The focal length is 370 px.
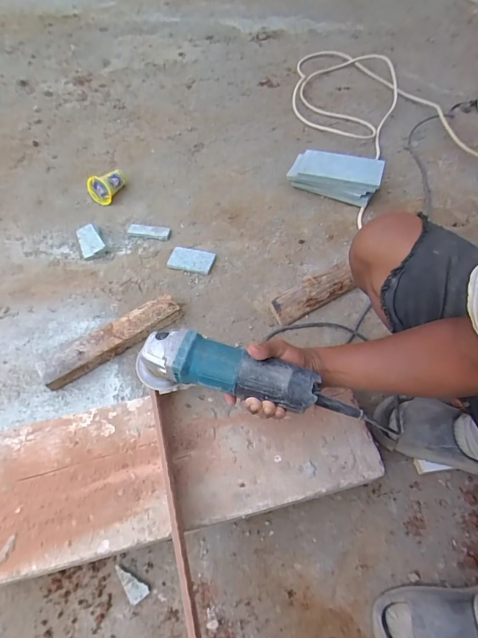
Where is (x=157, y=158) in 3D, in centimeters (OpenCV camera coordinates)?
(-22.6, -44.6, 102.5)

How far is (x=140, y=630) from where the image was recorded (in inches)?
20.69

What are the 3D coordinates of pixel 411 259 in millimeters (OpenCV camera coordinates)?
(220, -76, 470)

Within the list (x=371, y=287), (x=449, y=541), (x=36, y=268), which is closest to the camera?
(x=371, y=287)

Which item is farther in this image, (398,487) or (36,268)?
(36,268)

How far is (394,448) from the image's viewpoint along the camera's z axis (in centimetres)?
62.7

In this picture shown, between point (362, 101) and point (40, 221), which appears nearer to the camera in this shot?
point (40, 221)

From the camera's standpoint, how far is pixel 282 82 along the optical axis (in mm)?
1175

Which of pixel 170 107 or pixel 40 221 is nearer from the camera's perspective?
pixel 40 221

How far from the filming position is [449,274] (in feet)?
1.51

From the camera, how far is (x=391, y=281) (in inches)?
19.15

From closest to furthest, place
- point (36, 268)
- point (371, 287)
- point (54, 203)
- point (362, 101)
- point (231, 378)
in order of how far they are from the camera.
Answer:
point (231, 378) < point (371, 287) < point (36, 268) < point (54, 203) < point (362, 101)

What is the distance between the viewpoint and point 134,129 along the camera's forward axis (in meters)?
1.13

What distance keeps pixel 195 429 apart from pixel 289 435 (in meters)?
0.14

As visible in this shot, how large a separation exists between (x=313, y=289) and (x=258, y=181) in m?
0.39

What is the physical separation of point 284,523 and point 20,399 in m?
0.53

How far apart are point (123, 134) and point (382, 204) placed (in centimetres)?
79.0

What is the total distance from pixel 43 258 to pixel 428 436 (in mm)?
888

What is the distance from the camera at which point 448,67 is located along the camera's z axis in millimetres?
1198

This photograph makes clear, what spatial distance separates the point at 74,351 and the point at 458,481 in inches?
28.01

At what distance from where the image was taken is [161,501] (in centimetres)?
51.1

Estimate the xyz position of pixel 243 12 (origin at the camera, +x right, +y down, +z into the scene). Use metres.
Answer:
(0.018, -1.137, 1.367)

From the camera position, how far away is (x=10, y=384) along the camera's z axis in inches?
27.96
